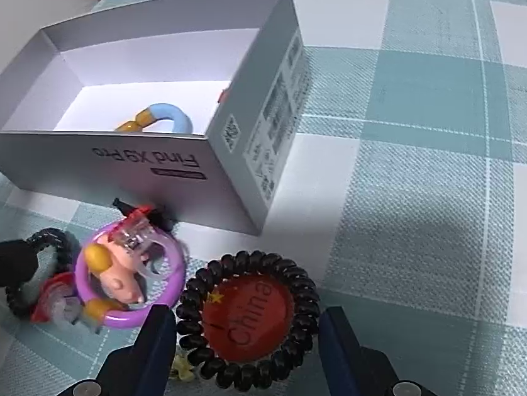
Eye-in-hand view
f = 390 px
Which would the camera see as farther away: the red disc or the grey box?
the grey box
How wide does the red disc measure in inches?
approximately 1.2 inches
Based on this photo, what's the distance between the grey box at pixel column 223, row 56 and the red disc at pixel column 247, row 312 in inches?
approximately 5.6 inches
